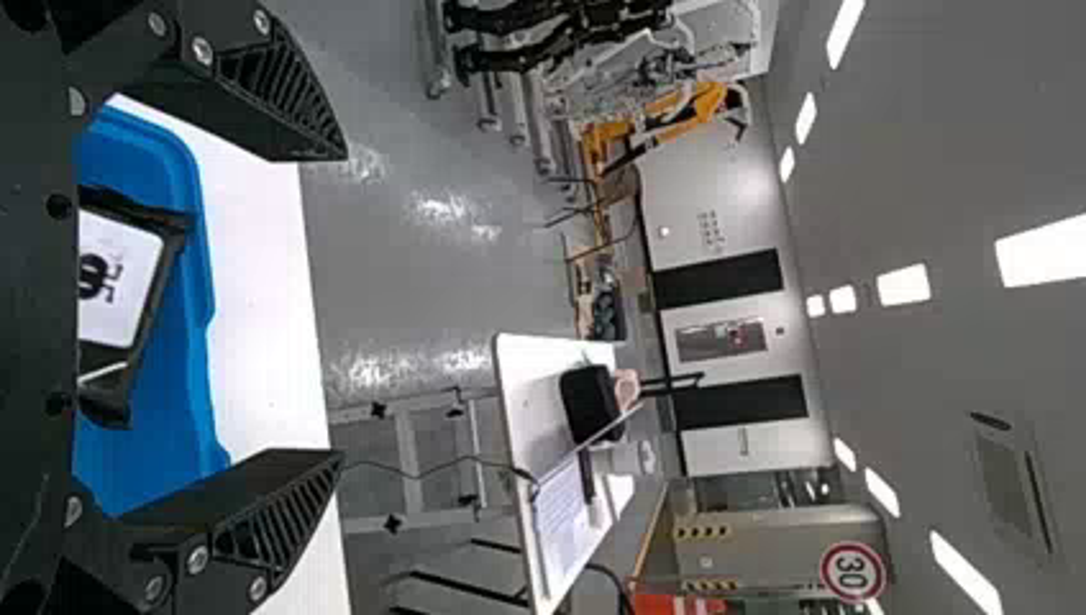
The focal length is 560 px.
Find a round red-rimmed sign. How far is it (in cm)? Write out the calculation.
Pixel: (849, 570)
Endpoints: (820, 572), (884, 572)
Size in the image = 884 - 820 = 64 px
Physical size ≈ 46.1 cm
Distance = focal length × physical size / size in the image = 560 × 46.1 / 64 = 403.4 cm
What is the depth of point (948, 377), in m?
4.10
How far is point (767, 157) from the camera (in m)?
9.14
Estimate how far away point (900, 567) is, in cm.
622.8
